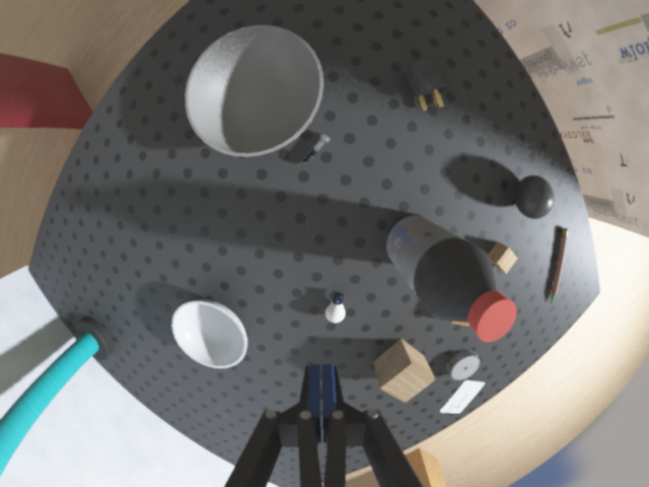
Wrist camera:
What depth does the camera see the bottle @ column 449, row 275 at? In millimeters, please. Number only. 170
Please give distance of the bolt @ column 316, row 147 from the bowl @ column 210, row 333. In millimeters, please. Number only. 283
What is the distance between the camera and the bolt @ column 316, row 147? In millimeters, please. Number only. 272
